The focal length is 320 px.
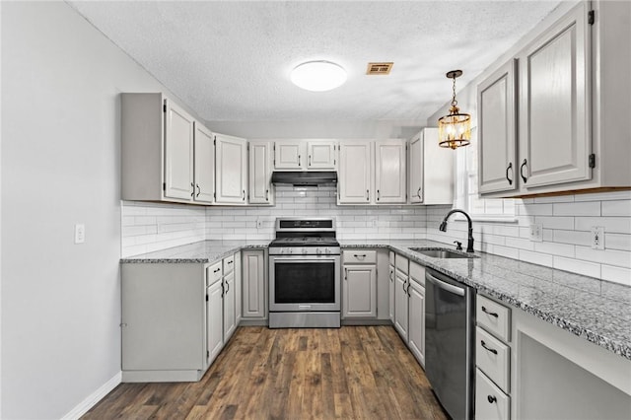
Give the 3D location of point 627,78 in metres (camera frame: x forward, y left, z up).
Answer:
(1.28, -1.23, 0.52)

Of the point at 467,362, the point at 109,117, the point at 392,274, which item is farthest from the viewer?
the point at 392,274

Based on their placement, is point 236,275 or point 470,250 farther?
point 236,275

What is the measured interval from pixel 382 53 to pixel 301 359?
2.64 meters

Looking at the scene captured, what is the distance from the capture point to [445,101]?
11.7 ft

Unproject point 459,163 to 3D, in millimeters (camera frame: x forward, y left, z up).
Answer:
(3428, -1534, 497)

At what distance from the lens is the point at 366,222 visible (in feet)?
14.1

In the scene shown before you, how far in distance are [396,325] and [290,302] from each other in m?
1.18

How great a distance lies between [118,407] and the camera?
2160mm

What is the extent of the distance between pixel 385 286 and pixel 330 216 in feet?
3.79

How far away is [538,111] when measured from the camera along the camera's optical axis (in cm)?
162

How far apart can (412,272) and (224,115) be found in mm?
2957

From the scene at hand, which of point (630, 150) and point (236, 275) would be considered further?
point (236, 275)

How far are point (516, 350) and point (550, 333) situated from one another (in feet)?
0.78

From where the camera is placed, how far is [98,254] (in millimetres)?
2215

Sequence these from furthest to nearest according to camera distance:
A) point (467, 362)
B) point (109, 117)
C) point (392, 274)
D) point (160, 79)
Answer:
1. point (392, 274)
2. point (160, 79)
3. point (109, 117)
4. point (467, 362)

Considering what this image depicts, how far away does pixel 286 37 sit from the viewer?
2.27 metres

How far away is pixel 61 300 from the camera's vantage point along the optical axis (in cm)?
190

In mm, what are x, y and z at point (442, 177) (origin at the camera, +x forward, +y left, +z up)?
(3562, -1398, 354)

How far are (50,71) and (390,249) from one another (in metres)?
3.16

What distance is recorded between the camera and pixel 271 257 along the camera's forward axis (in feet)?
11.9

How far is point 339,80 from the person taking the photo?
108 inches

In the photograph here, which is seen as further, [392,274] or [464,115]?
[392,274]
